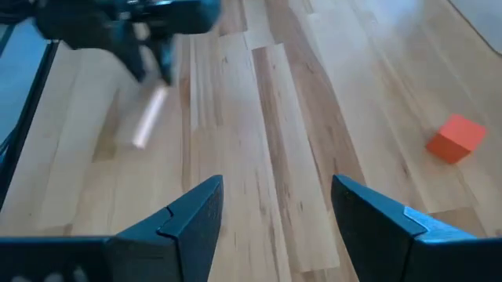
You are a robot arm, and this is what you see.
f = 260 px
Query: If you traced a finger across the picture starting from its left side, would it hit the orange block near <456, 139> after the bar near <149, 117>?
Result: yes
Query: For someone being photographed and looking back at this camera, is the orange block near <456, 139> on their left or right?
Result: left
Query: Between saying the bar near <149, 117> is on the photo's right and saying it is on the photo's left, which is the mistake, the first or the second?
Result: the first
